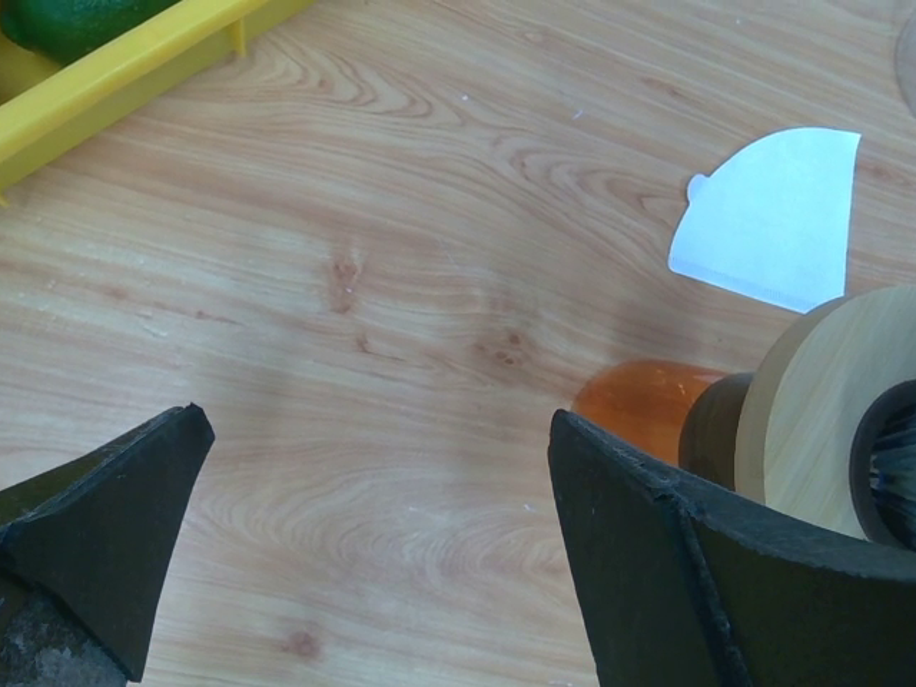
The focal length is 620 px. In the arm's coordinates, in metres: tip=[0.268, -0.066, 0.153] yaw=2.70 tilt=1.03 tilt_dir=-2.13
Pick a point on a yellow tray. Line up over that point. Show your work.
Yellow tray: at (55, 106)
Going straight down, the gripper lands at: (310, 424)
Error right in the image ≈ -0.102 m
Error up in the image ≈ 0.110 m
Image right, in the arm's axes = (cos(yaw), sin(yaw)) = (cos(2.70), sin(2.70)) = (-0.904, 0.427)
Image up, in the arm's axes = (-sin(yaw), cos(yaw)) = (-0.427, -0.904)
Move = error right * image right + error up * image up = -0.102 * (-0.904, 0.427) + 0.110 * (-0.427, -0.904) = (0.045, -0.143) m
Goal = tip + move = (0.268, -0.066) + (0.045, -0.143) = (0.313, -0.209) m
Length of the move = sqrt(0.045^2 + (-0.143)^2) = 0.150 m
Already lined up (within 0.02 m)? 0.150 >= 0.02, so no
